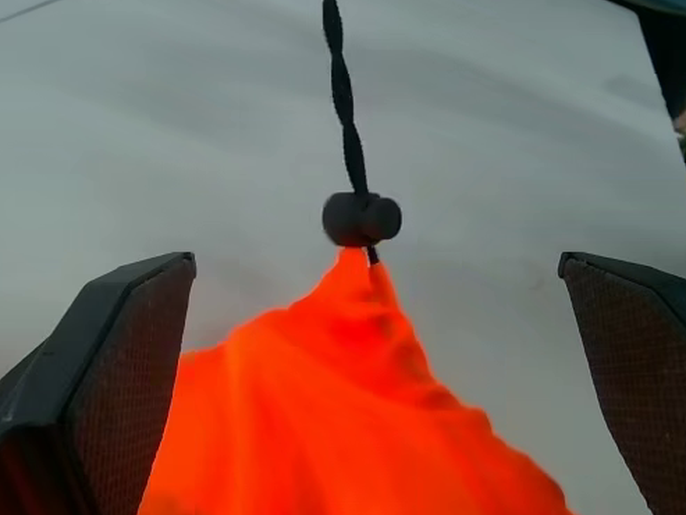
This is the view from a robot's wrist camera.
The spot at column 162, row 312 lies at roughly 8.5 centimeters from the camera.
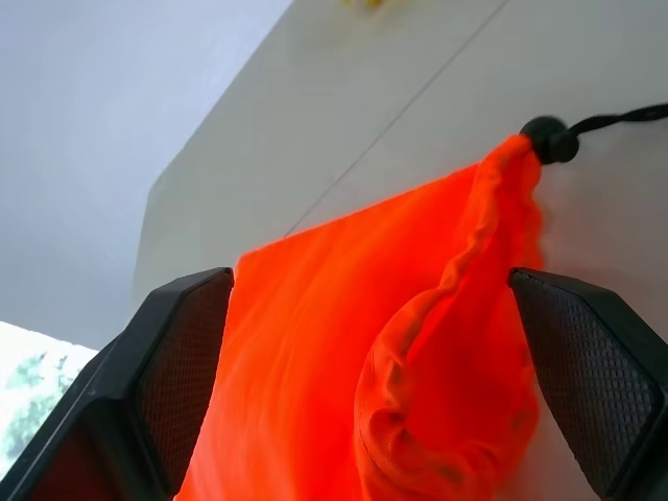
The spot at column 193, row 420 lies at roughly 7.4 centimeters from the camera.
